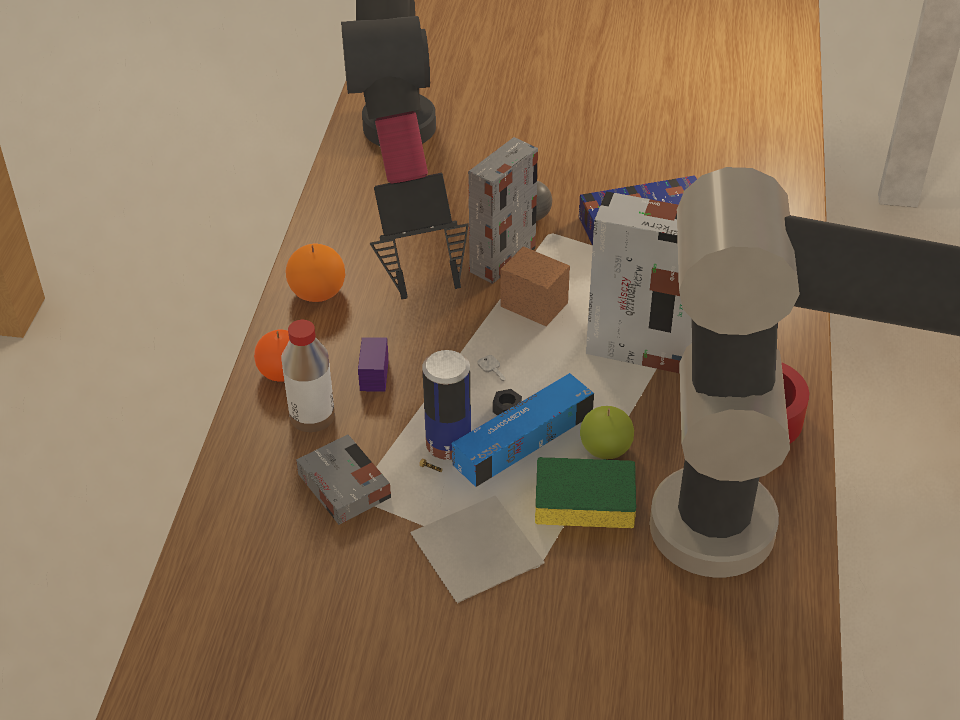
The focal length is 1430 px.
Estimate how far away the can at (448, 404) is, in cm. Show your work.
True size: about 5.2 cm
Opposite edges: (424, 405), (470, 404)
Apparent size = sqrt((470 - 424)^2 + (405 - 404)^2) = 46 px
Distance = focal length * true size / apparent size = 1430 * 5.2 / 46 = 161.7 cm
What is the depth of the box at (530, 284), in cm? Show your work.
True size: about 9.7 cm
Opposite edges: (500, 271), (567, 300)
Apparent size = sqrt((567 - 500)^2 + (300 - 271)^2) = 73 px
Distance = focal length * true size / apparent size = 1430 * 9.7 / 73 = 190.0 cm
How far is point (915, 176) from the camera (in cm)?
335.5
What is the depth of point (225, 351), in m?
3.079
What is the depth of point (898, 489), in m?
2.790
